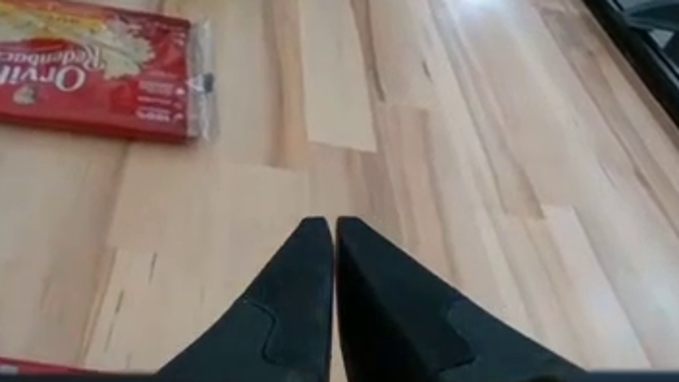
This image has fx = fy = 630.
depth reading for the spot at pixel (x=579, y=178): 40.0 cm
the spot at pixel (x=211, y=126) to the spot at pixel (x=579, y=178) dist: 23.0 cm
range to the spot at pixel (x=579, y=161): 41.4 cm
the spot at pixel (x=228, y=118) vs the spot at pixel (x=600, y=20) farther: The spot at pixel (x=600, y=20)
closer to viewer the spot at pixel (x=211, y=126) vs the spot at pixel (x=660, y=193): The spot at pixel (x=211, y=126)
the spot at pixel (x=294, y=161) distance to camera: 33.0 cm
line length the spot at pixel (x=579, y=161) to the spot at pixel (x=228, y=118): 22.9 cm
